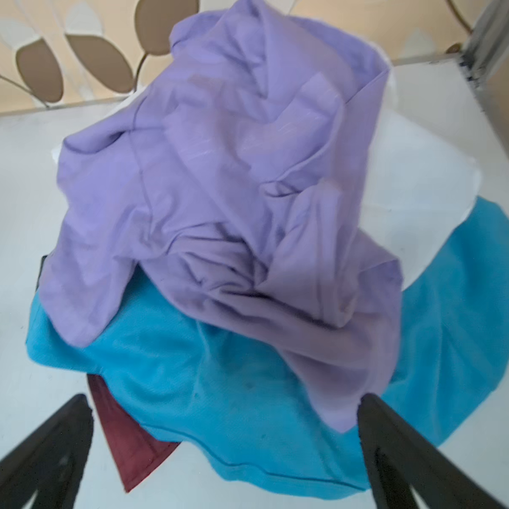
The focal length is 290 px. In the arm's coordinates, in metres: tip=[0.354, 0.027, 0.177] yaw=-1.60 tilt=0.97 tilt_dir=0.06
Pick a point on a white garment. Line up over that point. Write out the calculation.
White garment: pixel (425, 176)
Spot straight below the gripper: (239, 411)
Offset right in the image ≈ 0.164 m
Offset up in the image ≈ 0.162 m
Image right, in the arm's axes = (cos(yaw), sin(yaw)) = (cos(-1.60), sin(-1.60)) = (-0.029, -1.000)
Image up, in the arm's axes = (-sin(yaw), cos(yaw)) = (1.000, -0.029)
Move = offset right × image right + offset up × image up = 0.164 × (-0.029, -1.000) + 0.162 × (1.000, -0.029) = (0.157, -0.169) m
Goal = tip + move = (0.354, 0.027) + (0.157, -0.169) = (0.511, -0.142) m
Distance to move = √(0.157² + (-0.169)²) = 0.231 m
Lined up already (within 0.02 m)? 0.231 ≥ 0.02, so no
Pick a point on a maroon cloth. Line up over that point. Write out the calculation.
Maroon cloth: pixel (131, 444)
Spot straight below the gripper: (239, 411)
Offset right in the image ≈ -0.092 m
Offset up in the image ≈ -0.023 m
Image right, in the arm's axes = (cos(yaw), sin(yaw)) = (cos(-1.60), sin(-1.60)) = (-0.029, -1.000)
Image up, in the arm's axes = (-sin(yaw), cos(yaw)) = (1.000, -0.029)
Move = offset right × image right + offset up × image up = -0.092 × (-0.029, -1.000) + (-0.023) × (1.000, -0.029) = (-0.020, 0.093) m
Goal = tip + move = (0.354, 0.027) + (-0.020, 0.093) = (0.334, 0.120) m
Distance to move = √((-0.020)² + 0.093²) = 0.095 m
Lined up already (within 0.02 m)? 0.095 ≥ 0.02, so no
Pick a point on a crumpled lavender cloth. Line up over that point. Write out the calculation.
Crumpled lavender cloth: pixel (227, 176)
Spot straight below the gripper: (239, 411)
Offset right in the image ≈ 0.001 m
Offset up in the image ≈ 0.121 m
Image right, in the arm's axes = (cos(yaw), sin(yaw)) = (cos(-1.60), sin(-1.60)) = (-0.029, -1.000)
Image up, in the arm's axes = (-sin(yaw), cos(yaw)) = (1.000, -0.029)
Move = offset right × image right + offset up × image up = 0.001 × (-0.029, -1.000) + 0.121 × (1.000, -0.029) = (0.121, -0.005) m
Goal = tip + move = (0.354, 0.027) + (0.121, -0.005) = (0.475, 0.022) m
Distance to move = √(0.121² + (-0.005)²) = 0.121 m
Lined up already (within 0.02 m)? 0.121 ≥ 0.02, so no
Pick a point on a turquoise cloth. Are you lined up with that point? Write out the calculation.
Turquoise cloth: pixel (446, 309)
Spot straight below the gripper: (239, 411)
Offset right in the image ≈ 0.174 m
Offset up in the image ≈ 0.069 m
Image right, in the arm's axes = (cos(yaw), sin(yaw)) = (cos(-1.60), sin(-1.60)) = (-0.029, -1.000)
Image up, in the arm's axes = (-sin(yaw), cos(yaw)) = (1.000, -0.029)
Move = offset right × image right + offset up × image up = 0.174 × (-0.029, -1.000) + 0.069 × (1.000, -0.029) = (0.064, -0.176) m
Goal = tip + move = (0.354, 0.027) + (0.064, -0.176) = (0.418, -0.149) m
Distance to move = √(0.064² + (-0.176)²) = 0.187 m
Lined up (within 0.02 m)? 0.187 ≥ 0.02, so no
